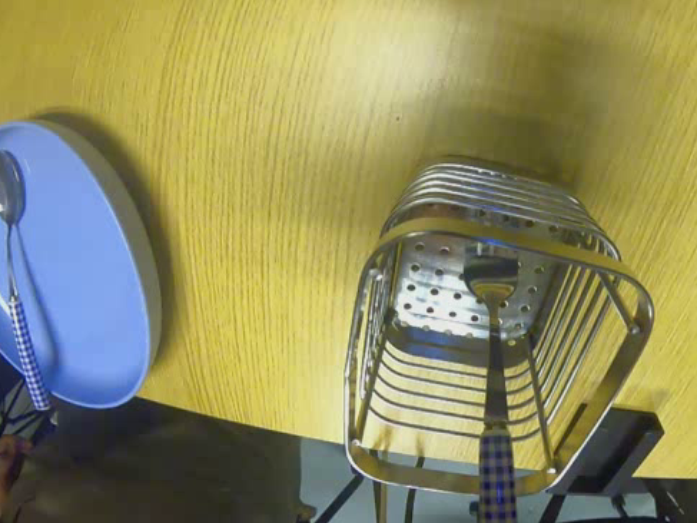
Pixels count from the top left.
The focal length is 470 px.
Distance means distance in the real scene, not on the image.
- How distant is the spot at pixel [256, 351] from the spot at pixel [138, 222]?
- 11.4 cm
- Out of the spot at pixel [138, 222] and the spot at pixel [603, 10], which is closer in?
- the spot at pixel [603, 10]
- Tell me how far into the scene the spot at pixel [269, 396] sits, measured from the camera.
- 29.5 cm
- If I'm looking through this camera, how far away is the spot at pixel [181, 325]?
- 28.2 cm
- What distance is the spot at pixel [245, 314] from the camera at?
- 26.7 cm
